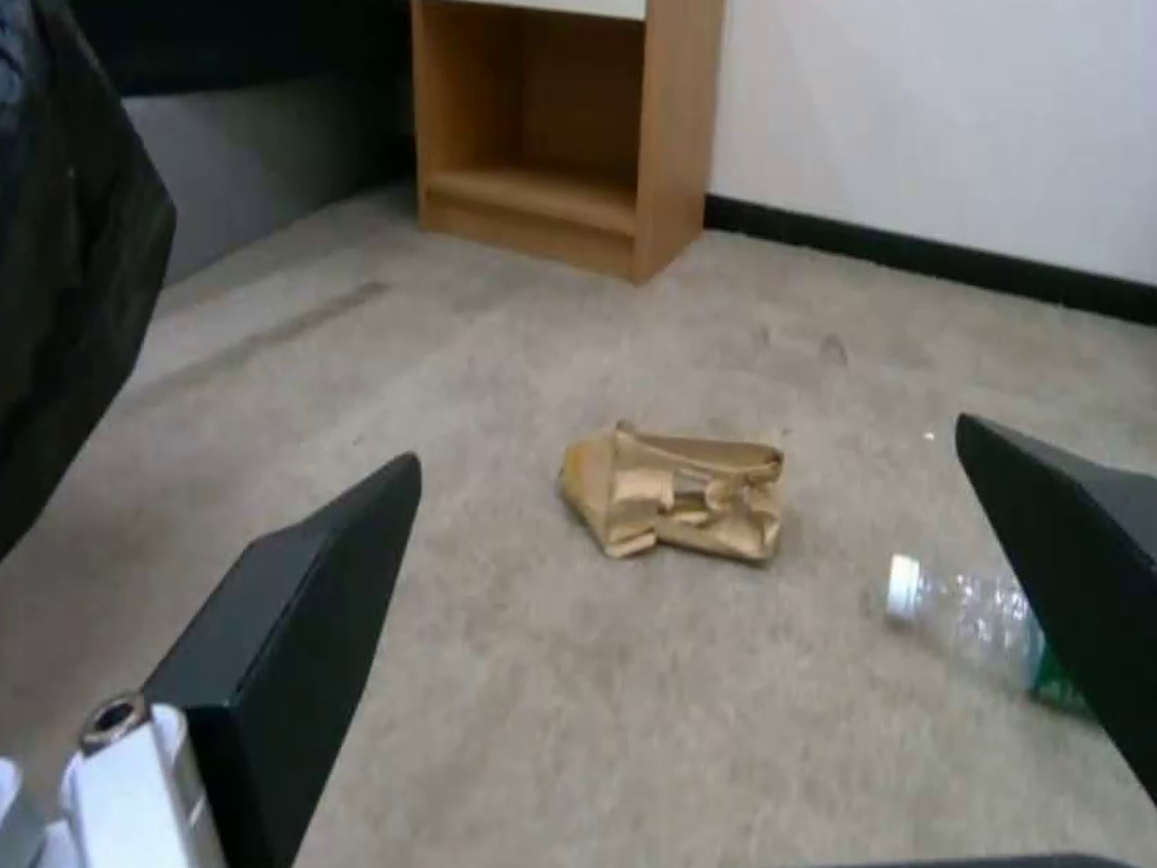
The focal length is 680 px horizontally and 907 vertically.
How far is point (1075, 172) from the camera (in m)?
1.03
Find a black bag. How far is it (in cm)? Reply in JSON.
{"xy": [77, 215], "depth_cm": 28.2}
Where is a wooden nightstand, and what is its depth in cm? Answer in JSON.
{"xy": [566, 6], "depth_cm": 92.8}
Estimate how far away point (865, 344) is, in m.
0.89
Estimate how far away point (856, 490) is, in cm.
62.1
